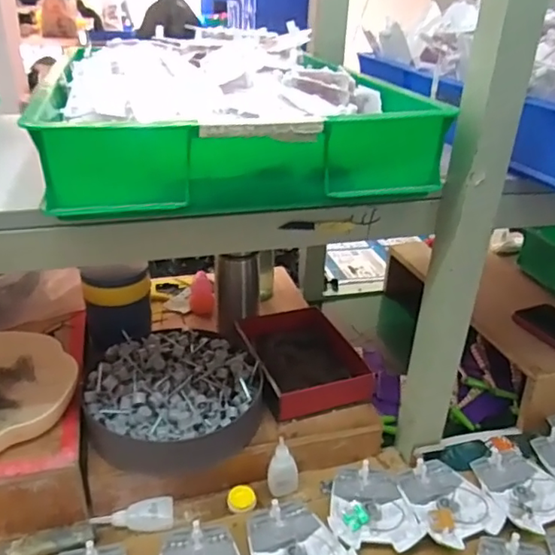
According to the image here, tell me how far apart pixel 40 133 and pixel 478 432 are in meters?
0.648

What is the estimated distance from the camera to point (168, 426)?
620 mm

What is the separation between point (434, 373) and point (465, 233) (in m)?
0.171

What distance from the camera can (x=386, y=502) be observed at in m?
0.636

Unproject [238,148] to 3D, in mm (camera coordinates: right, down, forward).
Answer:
(-32, -105, 461)

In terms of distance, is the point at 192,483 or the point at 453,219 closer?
the point at 453,219

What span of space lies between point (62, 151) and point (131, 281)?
1.195ft

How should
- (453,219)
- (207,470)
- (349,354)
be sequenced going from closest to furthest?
1. (453,219)
2. (207,470)
3. (349,354)

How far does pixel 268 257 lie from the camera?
92.4 centimetres

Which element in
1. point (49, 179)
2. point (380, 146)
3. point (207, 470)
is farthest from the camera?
point (207, 470)

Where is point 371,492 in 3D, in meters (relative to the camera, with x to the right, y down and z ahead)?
(0.108, 0.246, 0.645)

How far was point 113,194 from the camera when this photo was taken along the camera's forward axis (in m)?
0.461

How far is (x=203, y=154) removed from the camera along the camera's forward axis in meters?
0.458

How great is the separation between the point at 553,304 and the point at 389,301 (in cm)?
29.8

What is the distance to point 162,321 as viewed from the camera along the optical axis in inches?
34.36

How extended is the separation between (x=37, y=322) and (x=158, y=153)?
45.5cm

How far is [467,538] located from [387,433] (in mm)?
170

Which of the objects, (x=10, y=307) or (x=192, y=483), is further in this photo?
(x=10, y=307)

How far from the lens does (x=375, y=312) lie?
1.122 metres

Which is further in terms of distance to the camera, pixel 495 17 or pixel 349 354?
pixel 349 354

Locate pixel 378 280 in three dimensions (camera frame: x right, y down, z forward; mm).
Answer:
(204, 5, 1142)

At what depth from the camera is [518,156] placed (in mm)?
602

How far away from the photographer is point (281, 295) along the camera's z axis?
0.960m
